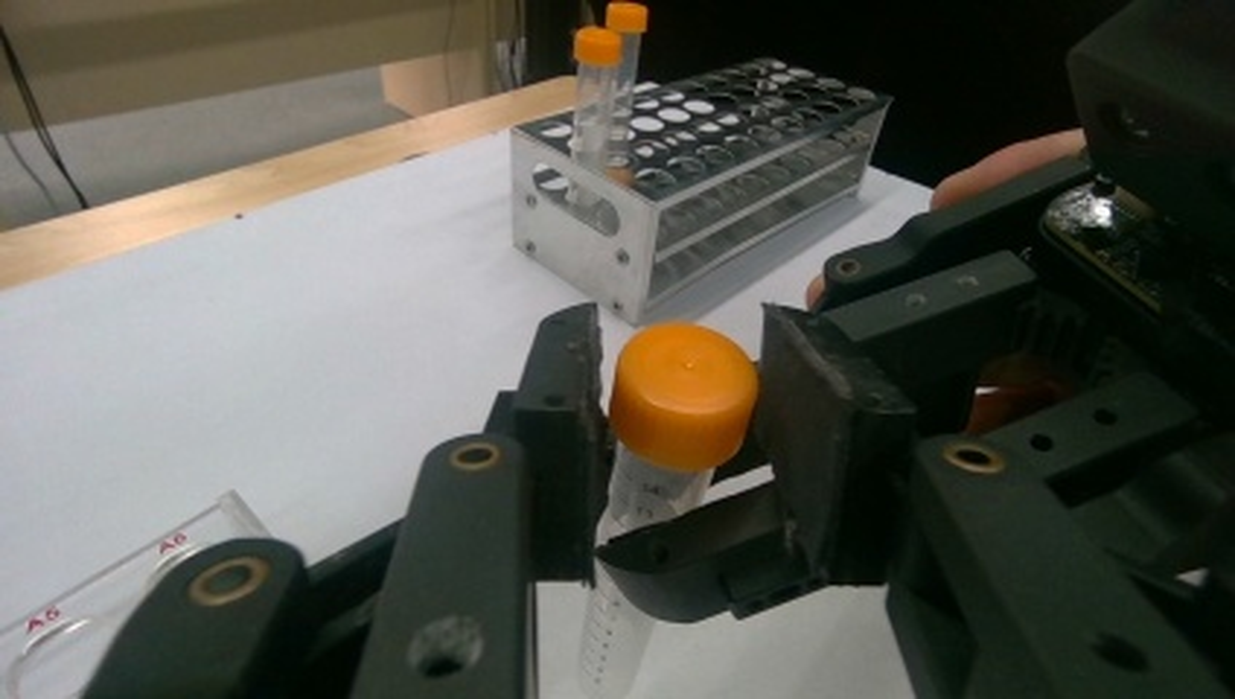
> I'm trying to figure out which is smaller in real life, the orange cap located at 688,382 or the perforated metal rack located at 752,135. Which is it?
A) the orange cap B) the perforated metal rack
A)
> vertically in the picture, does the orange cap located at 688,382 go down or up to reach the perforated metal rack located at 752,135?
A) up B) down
A)
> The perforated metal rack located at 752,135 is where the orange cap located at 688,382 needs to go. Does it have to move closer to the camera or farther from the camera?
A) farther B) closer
A)
